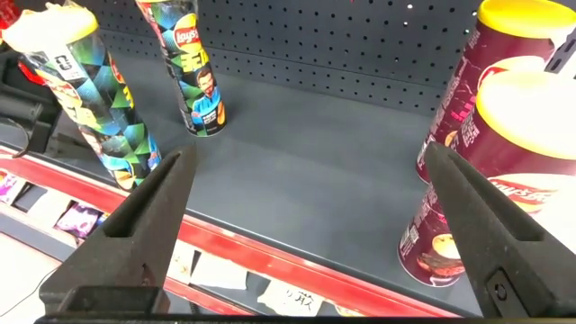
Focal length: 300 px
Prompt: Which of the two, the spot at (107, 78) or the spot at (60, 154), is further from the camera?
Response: spot at (60, 154)

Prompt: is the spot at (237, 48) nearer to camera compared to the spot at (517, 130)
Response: no

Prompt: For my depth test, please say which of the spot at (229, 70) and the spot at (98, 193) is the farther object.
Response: spot at (229, 70)

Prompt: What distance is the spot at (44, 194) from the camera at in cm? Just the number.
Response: 90.7

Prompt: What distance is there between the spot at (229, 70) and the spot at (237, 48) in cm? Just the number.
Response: 5.2

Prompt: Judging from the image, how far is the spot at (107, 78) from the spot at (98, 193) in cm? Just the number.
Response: 19.0

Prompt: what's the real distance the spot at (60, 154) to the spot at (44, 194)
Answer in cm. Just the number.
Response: 63.2

